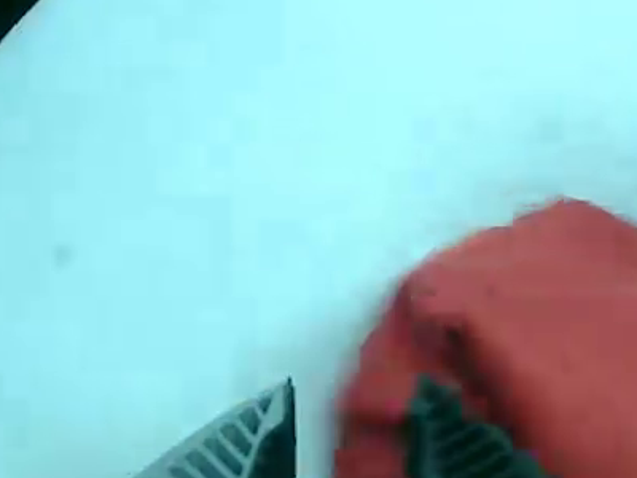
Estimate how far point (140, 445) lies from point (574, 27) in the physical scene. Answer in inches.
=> 10.4 inches.
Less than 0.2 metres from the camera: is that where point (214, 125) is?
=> No.
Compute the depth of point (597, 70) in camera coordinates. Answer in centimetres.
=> 29.5 centimetres.
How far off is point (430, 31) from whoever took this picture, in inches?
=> 12.7 inches.
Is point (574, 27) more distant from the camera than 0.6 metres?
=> No.
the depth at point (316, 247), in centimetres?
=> 32.1 centimetres.
